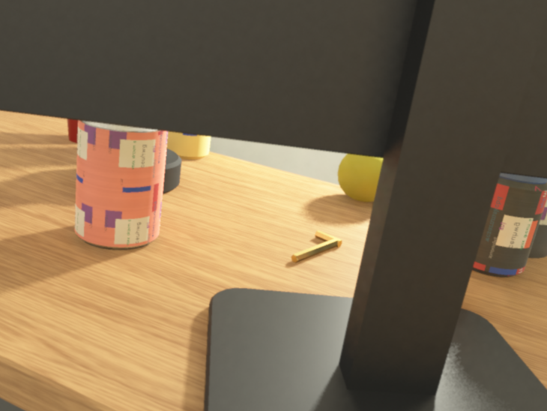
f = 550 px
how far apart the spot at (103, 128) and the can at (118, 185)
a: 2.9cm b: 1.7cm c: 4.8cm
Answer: c
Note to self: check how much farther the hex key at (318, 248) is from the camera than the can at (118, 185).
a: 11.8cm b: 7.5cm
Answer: b
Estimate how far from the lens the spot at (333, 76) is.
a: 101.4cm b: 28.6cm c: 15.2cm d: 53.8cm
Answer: b
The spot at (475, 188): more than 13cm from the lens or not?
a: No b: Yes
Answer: b
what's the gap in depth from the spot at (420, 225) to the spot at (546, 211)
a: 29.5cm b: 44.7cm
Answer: a
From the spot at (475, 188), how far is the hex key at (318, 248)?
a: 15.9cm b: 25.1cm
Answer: b
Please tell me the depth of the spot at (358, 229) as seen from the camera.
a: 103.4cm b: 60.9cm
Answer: b
